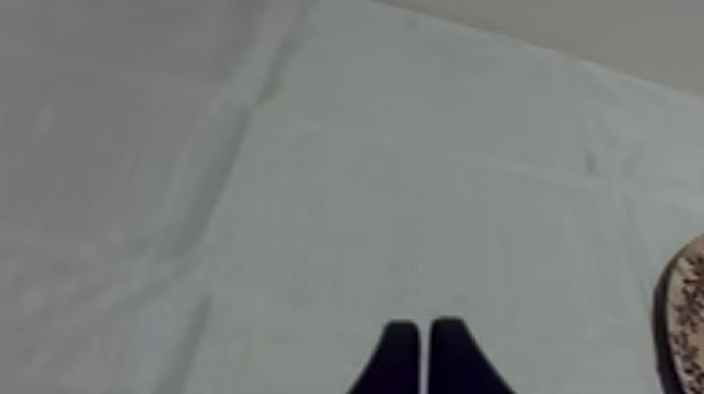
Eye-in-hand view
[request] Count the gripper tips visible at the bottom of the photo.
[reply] Two
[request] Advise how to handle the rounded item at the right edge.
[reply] Move the camera to see all of it first, then grip it gently by its rim.
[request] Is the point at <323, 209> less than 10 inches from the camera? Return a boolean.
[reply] False
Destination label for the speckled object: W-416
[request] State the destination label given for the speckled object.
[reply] W-416
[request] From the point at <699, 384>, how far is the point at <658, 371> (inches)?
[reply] 1.1 inches
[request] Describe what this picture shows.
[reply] A pale, creased cloth covers a surface, with dark gripper tips at the bottom and part of a rounded, speckled object at the right edge.
